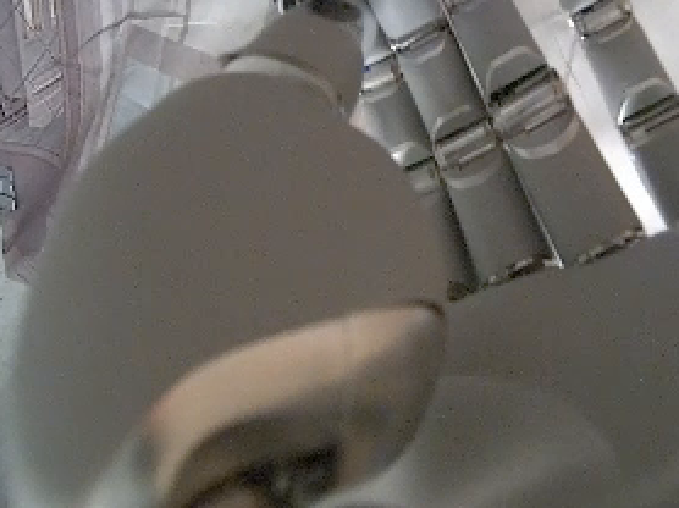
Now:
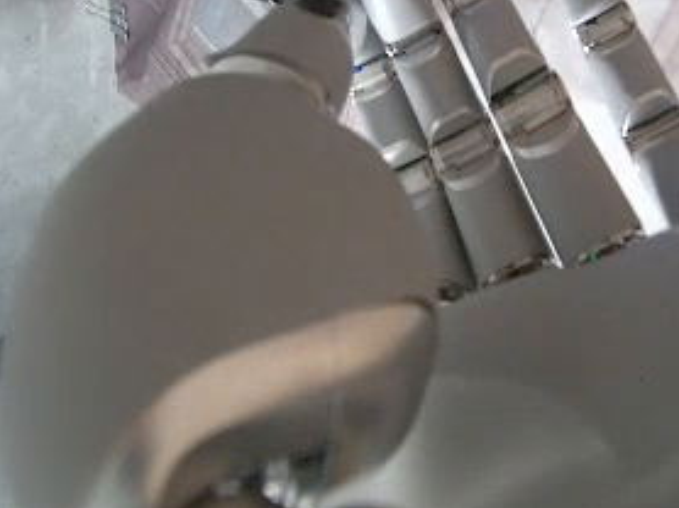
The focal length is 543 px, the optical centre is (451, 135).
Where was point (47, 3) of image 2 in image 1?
out of view
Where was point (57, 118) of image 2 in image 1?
out of view
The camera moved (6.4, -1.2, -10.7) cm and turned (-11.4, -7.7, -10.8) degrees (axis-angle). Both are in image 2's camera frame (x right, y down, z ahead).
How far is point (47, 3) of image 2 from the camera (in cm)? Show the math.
Same point in image 1: out of view, so can't triangulate
Depth by eye: about 86.7 cm
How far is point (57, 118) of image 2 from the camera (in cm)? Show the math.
Same point in image 1: out of view, so can't triangulate
Depth by eye: about 98.1 cm
